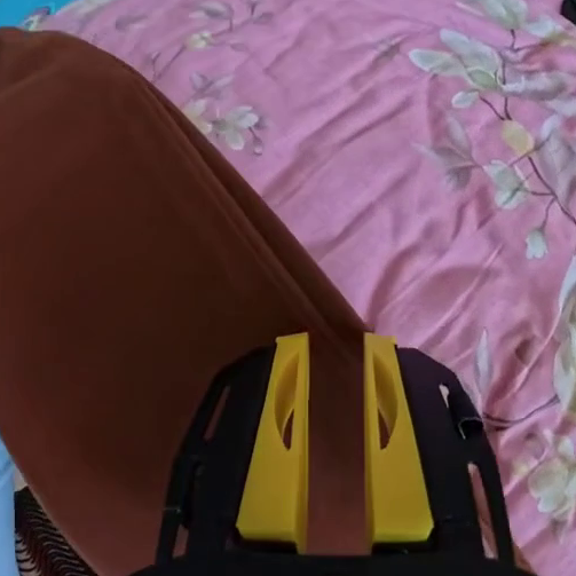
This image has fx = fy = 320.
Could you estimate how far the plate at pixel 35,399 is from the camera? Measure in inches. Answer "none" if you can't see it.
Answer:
none
If you stretched a string from the pink floral quilt at pixel 473,155 straight to point 497,107, how long would it be? Measure in inches. Answer "none" if you can't see it.
Answer:
approximately 2.9 inches
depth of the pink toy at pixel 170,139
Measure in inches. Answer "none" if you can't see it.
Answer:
none
